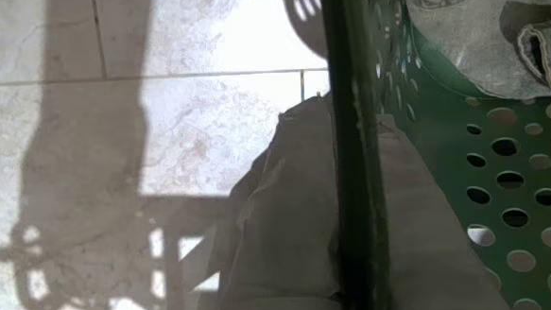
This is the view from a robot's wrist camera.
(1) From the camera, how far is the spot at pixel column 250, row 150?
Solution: Around 692 millimeters.
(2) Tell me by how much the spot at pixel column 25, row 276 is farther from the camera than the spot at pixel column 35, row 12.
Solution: Around 108 millimeters.
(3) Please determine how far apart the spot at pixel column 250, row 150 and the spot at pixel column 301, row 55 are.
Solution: Around 121 millimeters.
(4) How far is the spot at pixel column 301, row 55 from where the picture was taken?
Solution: Around 661 millimeters.
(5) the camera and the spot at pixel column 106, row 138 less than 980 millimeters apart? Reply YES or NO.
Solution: YES.
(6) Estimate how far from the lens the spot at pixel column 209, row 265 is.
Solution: Around 735 millimeters.
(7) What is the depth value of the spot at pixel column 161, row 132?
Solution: Around 688 millimeters.
